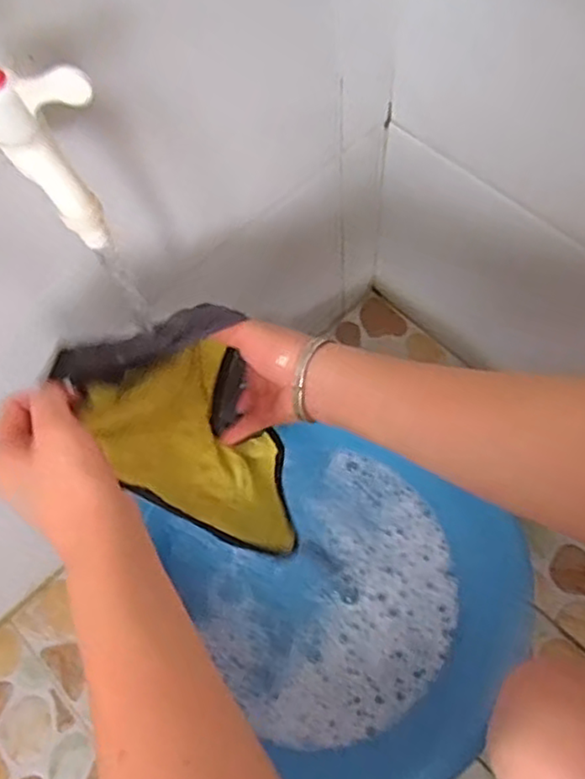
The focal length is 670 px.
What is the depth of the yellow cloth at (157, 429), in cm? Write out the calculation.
Opposite edges: (197, 305), (270, 556)
True size ≈ 22.0 cm
Size in the image = √((270 - 197)² + (556 - 305)²) = 261 px
Depth = focal length · true size / size in the image = 670 · 22.0 / 261 = 56.5 cm
